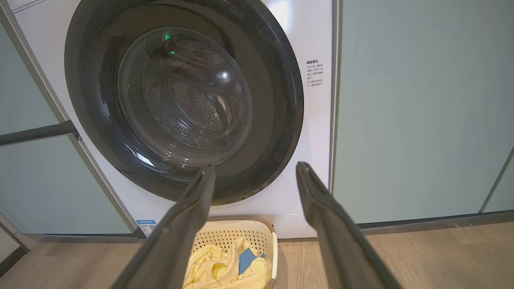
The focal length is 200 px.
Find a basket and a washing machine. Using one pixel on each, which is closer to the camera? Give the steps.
Basket: at (223, 229), depth ≈ 56.6 cm
Washing machine: at (190, 79), depth ≈ 39.8 cm
Depths: 39.8 < 56.6
Closer: washing machine
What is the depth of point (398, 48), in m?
0.32
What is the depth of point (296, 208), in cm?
52.7
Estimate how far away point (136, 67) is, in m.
0.39
